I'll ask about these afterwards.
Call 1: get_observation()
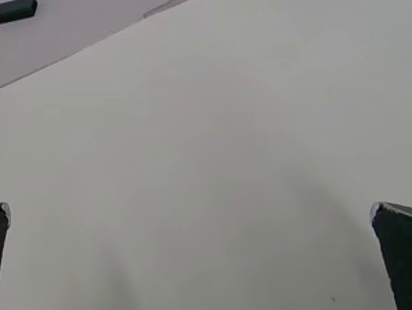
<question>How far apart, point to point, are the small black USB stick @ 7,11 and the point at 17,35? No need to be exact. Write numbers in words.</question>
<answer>two centimetres</answer>
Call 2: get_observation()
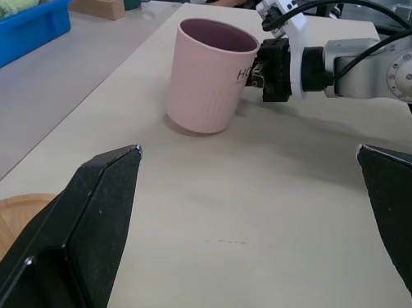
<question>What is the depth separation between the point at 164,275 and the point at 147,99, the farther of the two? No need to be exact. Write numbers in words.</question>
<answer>nineteen centimetres</answer>
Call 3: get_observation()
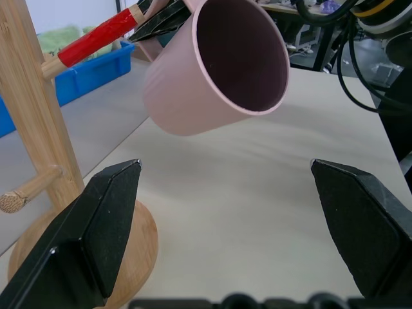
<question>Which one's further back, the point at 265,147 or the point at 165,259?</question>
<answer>the point at 265,147</answer>
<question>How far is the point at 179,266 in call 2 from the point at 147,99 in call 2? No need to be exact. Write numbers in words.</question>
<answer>twenty-five centimetres</answer>
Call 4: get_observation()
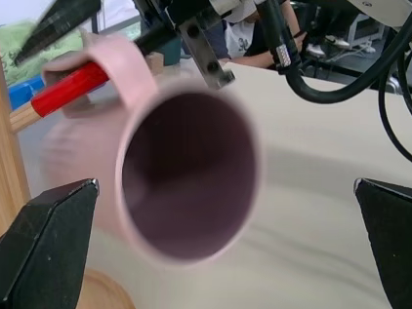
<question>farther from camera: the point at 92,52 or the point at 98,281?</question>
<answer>the point at 98,281</answer>
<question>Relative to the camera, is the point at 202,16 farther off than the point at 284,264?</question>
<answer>no</answer>
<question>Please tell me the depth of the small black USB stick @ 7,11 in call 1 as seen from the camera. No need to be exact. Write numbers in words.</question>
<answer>thirty-one centimetres</answer>
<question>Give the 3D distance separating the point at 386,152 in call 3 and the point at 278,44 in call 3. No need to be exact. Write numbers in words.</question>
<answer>thirty-three centimetres</answer>
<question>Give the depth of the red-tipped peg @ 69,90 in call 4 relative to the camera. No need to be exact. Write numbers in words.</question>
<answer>seventeen centimetres</answer>
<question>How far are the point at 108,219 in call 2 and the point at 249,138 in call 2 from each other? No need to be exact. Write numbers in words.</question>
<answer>thirty-one centimetres</answer>
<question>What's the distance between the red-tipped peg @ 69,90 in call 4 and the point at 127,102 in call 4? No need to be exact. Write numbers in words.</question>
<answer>three centimetres</answer>
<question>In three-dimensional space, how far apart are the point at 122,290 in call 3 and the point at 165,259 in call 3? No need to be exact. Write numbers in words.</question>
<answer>five centimetres</answer>
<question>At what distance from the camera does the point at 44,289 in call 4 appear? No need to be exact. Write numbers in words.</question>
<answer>seven centimetres</answer>
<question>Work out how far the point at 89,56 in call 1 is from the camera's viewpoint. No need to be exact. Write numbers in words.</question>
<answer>twenty-six centimetres</answer>
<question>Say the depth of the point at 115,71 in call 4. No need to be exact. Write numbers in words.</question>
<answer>sixteen centimetres</answer>
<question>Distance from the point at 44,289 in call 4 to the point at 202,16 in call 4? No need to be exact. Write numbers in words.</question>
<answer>fourteen centimetres</answer>
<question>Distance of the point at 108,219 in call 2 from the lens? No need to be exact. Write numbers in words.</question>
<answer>eight centimetres</answer>
